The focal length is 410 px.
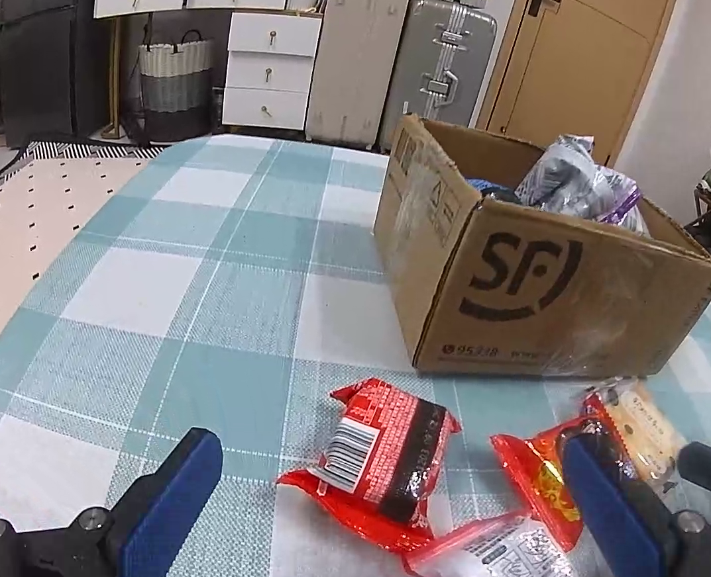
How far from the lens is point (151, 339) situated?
248mm

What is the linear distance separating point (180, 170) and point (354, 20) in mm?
1584

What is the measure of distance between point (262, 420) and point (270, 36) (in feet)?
6.232

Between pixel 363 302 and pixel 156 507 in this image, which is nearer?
pixel 156 507

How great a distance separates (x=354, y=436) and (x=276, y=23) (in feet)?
6.330

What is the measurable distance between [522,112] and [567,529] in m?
2.674

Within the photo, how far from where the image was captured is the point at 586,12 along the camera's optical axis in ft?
6.021

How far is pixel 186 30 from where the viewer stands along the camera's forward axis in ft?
5.950

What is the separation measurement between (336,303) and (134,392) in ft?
0.528

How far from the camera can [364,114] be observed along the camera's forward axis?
6.202 ft

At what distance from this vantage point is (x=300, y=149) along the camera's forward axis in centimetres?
54.9

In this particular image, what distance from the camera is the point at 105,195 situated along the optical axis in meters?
1.431

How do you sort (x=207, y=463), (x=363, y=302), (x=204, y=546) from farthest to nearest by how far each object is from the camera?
1. (x=363, y=302)
2. (x=204, y=546)
3. (x=207, y=463)

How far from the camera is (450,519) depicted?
18.8 centimetres

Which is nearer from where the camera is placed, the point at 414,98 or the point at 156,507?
the point at 156,507

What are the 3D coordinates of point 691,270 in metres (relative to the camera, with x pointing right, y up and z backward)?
(0.234, 0.018, -0.215)

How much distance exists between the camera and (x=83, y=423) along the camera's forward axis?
188mm

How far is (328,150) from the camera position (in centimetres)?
56.2

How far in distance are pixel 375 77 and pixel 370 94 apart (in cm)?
8.9

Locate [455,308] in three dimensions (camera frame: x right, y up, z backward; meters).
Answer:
(0.056, -0.011, -0.224)

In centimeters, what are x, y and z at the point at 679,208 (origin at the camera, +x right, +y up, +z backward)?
(195.5, 53.9, -187.9)

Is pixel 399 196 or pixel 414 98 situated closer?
pixel 399 196

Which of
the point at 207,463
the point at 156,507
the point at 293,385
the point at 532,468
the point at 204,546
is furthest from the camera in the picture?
the point at 293,385
